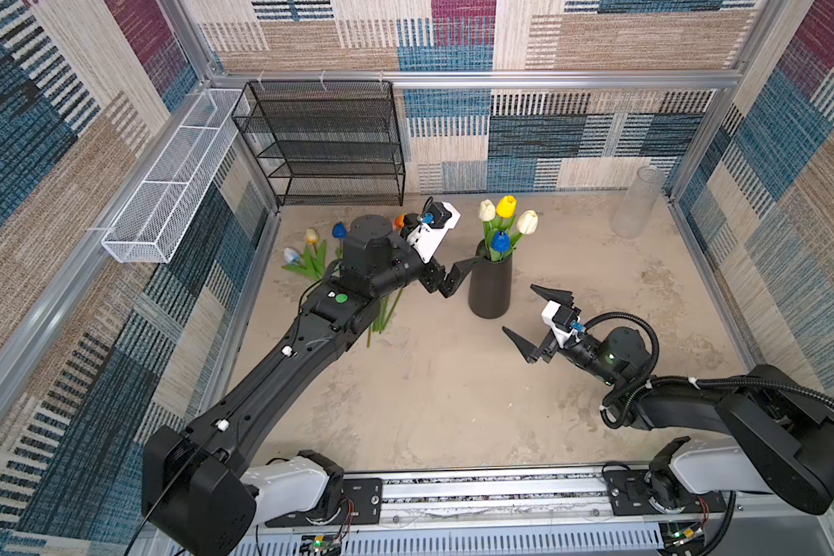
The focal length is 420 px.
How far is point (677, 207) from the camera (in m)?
1.285
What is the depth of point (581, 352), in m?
0.716
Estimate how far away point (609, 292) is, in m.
1.031
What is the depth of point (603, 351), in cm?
66.7
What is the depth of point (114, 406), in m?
0.685
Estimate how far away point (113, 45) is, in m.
0.702
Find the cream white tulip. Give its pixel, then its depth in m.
(527, 223), 0.760 m
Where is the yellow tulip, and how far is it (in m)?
(506, 206), 0.789 m
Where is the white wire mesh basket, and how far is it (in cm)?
(147, 230), 70.5 cm
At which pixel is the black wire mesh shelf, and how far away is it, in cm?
(320, 142), 112.8 cm
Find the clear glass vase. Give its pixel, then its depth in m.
(635, 208), 1.060 m
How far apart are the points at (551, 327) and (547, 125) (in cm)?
62.8
